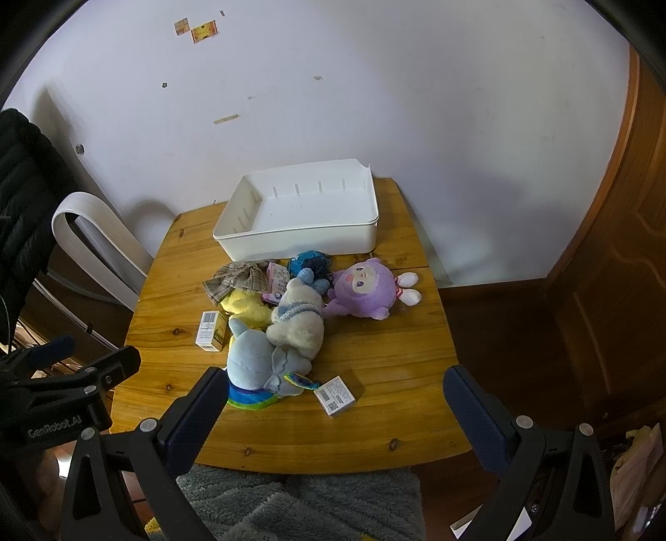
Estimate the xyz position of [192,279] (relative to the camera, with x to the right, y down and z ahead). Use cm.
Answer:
(-30.0, -1.8, 48.5)

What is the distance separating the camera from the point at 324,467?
0.266 m

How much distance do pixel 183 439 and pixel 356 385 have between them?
28.8cm

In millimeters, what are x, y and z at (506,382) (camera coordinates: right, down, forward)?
(754, 416, 894)

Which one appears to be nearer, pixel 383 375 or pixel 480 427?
pixel 480 427

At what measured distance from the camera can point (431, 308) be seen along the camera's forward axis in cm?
38.4

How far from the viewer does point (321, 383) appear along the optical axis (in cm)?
33.5

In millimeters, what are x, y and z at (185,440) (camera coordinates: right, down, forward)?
(-50, 51, 63)

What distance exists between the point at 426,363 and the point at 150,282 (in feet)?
1.992

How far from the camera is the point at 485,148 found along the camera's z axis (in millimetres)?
504

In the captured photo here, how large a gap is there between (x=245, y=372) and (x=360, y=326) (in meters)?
0.179

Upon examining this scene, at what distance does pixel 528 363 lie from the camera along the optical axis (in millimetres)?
911

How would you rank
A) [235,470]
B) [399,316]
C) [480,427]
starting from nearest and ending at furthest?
[480,427] → [235,470] → [399,316]

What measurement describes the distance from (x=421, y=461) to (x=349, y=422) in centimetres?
10.9

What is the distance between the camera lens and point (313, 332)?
324 mm

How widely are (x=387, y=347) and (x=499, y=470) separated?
305 millimetres

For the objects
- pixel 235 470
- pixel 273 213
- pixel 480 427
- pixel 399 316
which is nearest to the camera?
pixel 480 427

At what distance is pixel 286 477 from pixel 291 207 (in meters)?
0.535

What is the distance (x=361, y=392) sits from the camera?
32.2 centimetres

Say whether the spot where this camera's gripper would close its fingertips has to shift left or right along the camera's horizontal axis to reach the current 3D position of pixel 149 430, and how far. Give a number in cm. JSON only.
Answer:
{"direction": "left", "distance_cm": 6.1}

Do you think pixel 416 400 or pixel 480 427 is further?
pixel 416 400

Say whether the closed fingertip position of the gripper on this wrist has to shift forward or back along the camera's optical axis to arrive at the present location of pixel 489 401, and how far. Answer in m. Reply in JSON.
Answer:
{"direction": "back", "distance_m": 0.056}

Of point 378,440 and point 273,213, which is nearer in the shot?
point 378,440

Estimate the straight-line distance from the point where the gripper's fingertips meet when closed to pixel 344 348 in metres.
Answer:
0.238

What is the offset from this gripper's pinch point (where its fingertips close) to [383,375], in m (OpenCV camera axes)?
(0.065, 0.082, 0.204)

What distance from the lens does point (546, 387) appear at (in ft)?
2.705

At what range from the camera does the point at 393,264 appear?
0.446 m
